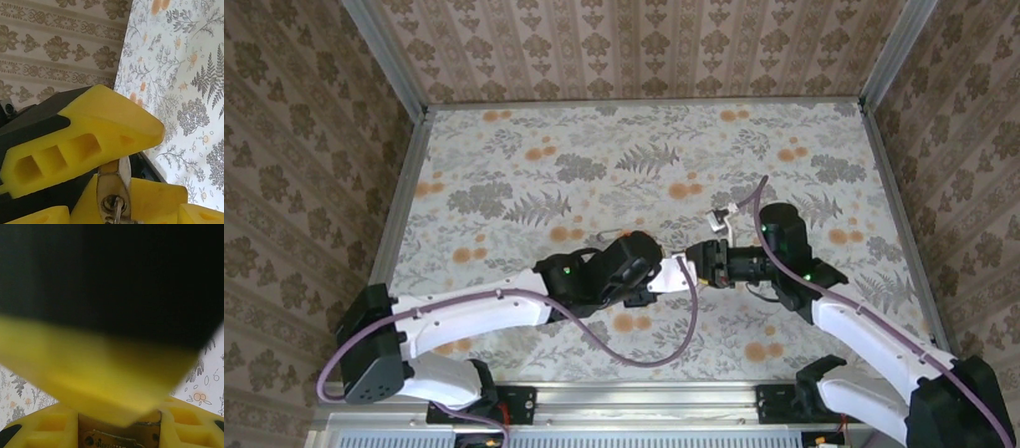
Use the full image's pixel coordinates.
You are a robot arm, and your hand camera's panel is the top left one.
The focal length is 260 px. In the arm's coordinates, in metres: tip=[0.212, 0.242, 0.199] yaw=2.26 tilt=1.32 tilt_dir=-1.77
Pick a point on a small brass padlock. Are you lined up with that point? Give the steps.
Small brass padlock: pixel (113, 185)
Going straight down, the gripper lands at: (124, 216)
Gap right in the image ≈ 0.001 m
Gap up in the image ≈ 0.011 m
Image right, in the arm's axes = (cos(yaw), sin(yaw)) = (cos(2.26), sin(2.26)) = (-0.636, 0.772)
Image up, in the arm's axes = (-sin(yaw), cos(yaw)) = (-0.772, -0.636)
Move = gap right · image right + gap up · image up = 0.001 · (-0.636, 0.772) + 0.011 · (-0.772, -0.636) = (-0.009, -0.006) m
Target = tip + move = (0.212, 0.242) + (-0.009, -0.006) = (0.203, 0.236) m
Distance to move = √((-0.009)² + (-0.006)²) = 0.011 m
Lined up (within 0.02 m)? 0.011 < 0.02, so yes
